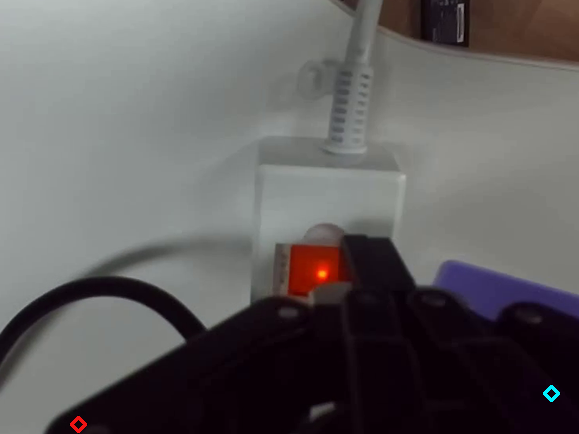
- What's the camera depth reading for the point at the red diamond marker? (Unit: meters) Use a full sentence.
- Measured from the camera, the point at the red diamond marker is 0.086 metres away.
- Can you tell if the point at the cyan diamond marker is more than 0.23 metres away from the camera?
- no
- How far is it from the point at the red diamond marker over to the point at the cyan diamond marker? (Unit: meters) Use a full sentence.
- As the crow flies, the point at the red diamond marker to the point at the cyan diamond marker is 0.073 metres.
